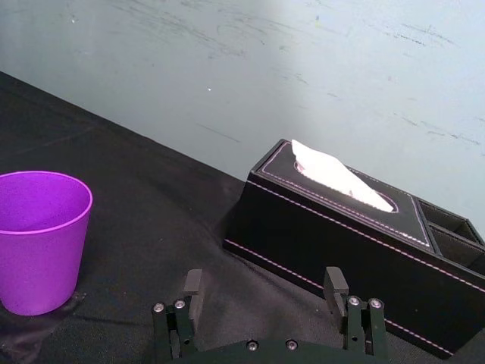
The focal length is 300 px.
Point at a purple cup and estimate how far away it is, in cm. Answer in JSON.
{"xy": [42, 239], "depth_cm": 16.0}
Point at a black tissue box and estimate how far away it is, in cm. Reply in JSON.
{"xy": [341, 251], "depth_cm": 26.9}
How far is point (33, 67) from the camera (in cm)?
84.7
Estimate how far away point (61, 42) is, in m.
0.783
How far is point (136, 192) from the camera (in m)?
0.349
